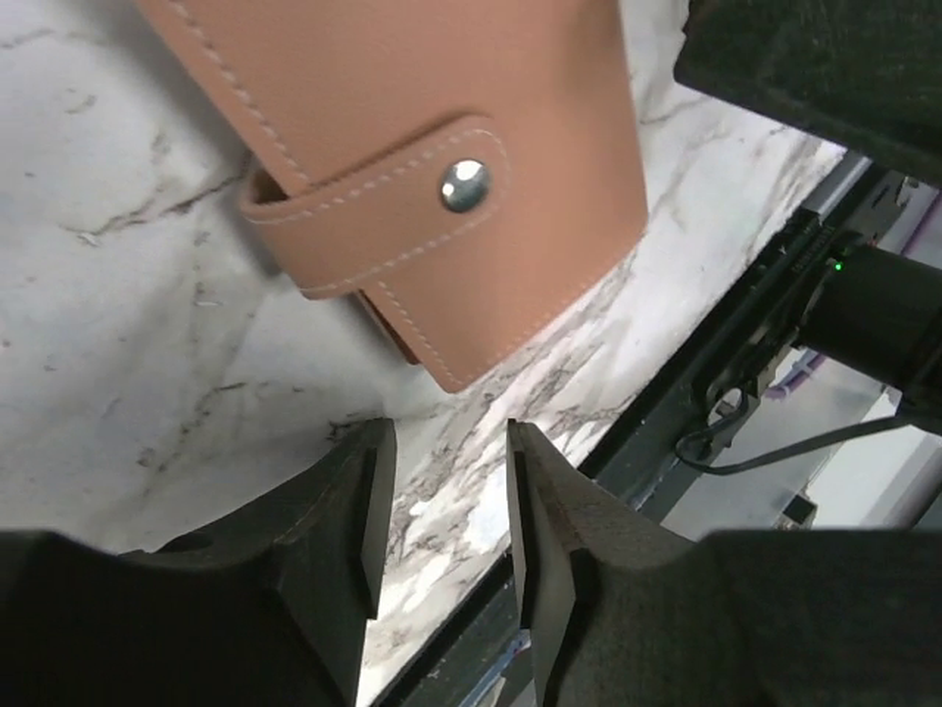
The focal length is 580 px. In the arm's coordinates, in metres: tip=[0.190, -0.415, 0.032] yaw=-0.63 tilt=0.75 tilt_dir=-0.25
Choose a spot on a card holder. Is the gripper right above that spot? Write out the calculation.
Card holder: at (449, 177)
Where the gripper would land: (415, 405)
Offset right in the image ≈ -0.007 m (measured in the arm's xy plane; from this camera angle, the point appears right of the landing spot)
Offset up in the image ≈ 0.070 m
Image right, in the arm's axes = (cos(yaw), sin(yaw)) = (cos(-0.63), sin(-0.63)) = (0.808, -0.589)
Image up, in the arm's axes = (-sin(yaw), cos(yaw)) = (0.589, 0.808)
Move = offset right · image right + offset up · image up = -0.007 · (0.808, -0.589) + 0.070 · (0.589, 0.808) = (0.036, 0.061) m
New position = tip + move = (0.190, -0.415) + (0.036, 0.061) = (0.226, -0.354) m
Distance to move = √(0.036² + 0.061²) = 0.071 m
Lined up (within 0.02 m)? 0.071 ≥ 0.02, so no
